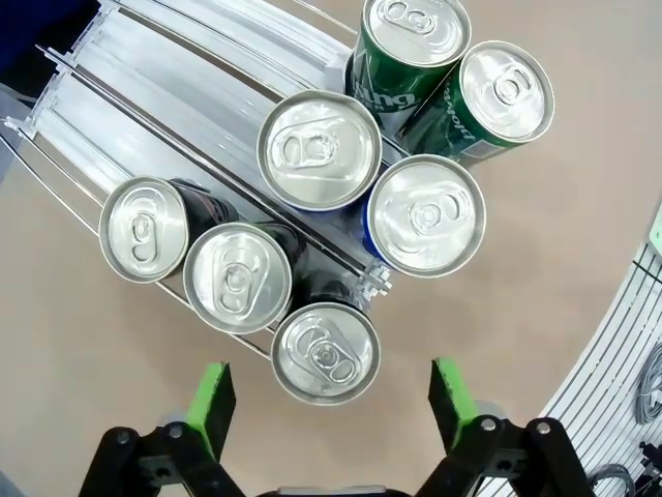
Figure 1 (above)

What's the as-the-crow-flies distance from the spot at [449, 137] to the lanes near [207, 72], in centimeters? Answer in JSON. {"estimate_cm": 21.0}
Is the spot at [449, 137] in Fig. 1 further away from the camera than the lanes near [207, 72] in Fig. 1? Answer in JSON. {"estimate": false}
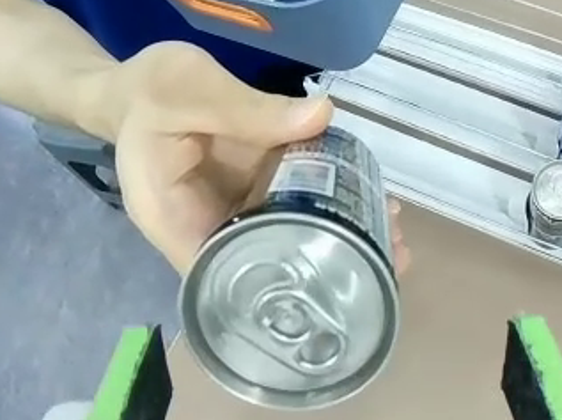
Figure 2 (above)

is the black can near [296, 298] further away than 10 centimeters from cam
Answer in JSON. {"estimate": true}
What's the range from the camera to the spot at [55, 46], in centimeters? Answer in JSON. {"estimate_cm": 40.1}
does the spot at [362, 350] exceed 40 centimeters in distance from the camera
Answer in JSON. {"estimate": false}
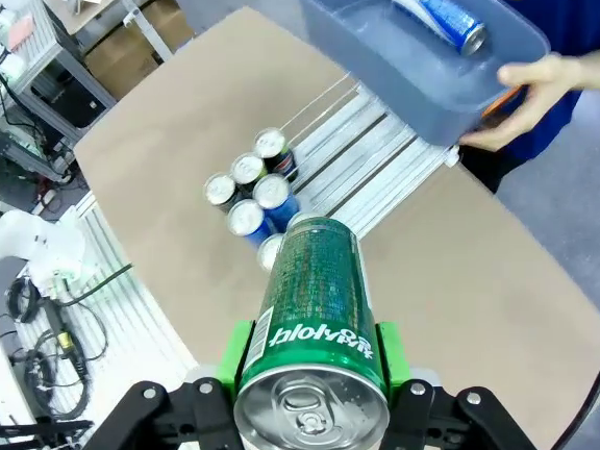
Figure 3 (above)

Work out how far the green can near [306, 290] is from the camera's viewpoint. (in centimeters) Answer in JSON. {"estimate_cm": 13.5}
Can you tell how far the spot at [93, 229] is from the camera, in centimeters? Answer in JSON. {"estimate_cm": 92.5}
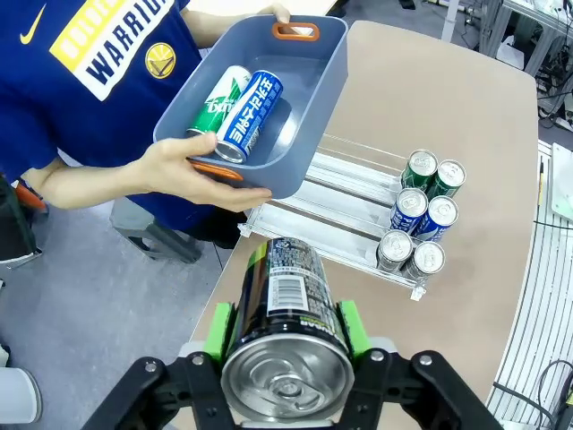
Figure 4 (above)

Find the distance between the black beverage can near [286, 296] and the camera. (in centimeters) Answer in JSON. {"estimate_cm": 12.5}
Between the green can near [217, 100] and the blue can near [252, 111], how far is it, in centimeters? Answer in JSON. {"estimate_cm": 6.4}
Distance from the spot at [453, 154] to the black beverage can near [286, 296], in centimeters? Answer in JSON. {"estimate_cm": 67.7}
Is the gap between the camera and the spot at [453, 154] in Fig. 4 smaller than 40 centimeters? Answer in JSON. {"estimate": false}
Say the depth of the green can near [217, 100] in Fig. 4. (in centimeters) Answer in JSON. {"estimate_cm": 44.9}
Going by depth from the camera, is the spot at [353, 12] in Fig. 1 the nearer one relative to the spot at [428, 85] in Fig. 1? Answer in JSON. {"estimate": false}
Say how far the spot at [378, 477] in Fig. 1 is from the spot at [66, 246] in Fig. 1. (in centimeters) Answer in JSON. {"estimate_cm": 36.5}
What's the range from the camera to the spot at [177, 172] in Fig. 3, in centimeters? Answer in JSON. {"estimate_cm": 75.2}
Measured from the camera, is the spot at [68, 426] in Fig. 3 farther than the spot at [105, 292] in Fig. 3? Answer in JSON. {"estimate": false}
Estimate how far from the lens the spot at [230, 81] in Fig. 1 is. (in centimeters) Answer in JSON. {"estimate_cm": 27.8}
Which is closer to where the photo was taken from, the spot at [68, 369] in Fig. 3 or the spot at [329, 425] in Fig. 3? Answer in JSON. {"estimate": "spot at [329, 425] in Fig. 3"}
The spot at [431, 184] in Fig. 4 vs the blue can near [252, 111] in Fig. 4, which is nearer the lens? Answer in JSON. {"estimate": "blue can near [252, 111] in Fig. 4"}
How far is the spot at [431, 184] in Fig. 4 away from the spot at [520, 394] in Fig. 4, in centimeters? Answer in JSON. {"estimate_cm": 53.4}
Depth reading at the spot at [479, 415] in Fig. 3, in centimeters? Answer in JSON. {"estimate_cm": 8.6}
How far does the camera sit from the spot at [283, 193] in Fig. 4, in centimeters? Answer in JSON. {"estimate_cm": 42.2}
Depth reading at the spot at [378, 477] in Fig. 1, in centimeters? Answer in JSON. {"estimate_cm": 30.9}
